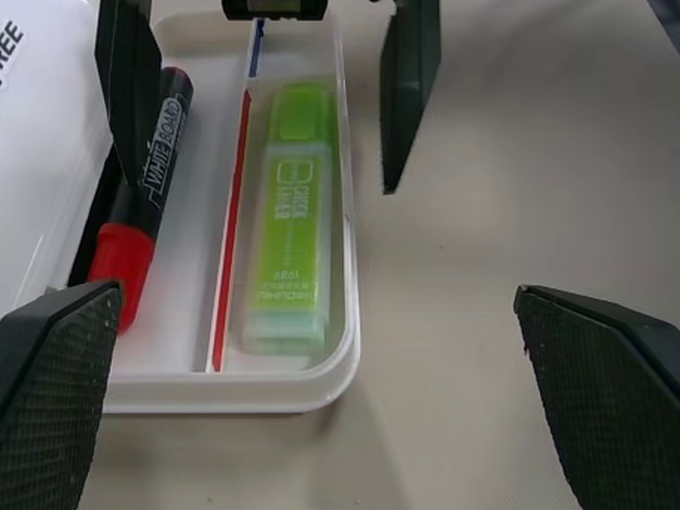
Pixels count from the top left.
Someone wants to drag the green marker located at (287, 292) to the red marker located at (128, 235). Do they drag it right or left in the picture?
Left.
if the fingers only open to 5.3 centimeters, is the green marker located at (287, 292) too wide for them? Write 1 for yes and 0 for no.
0
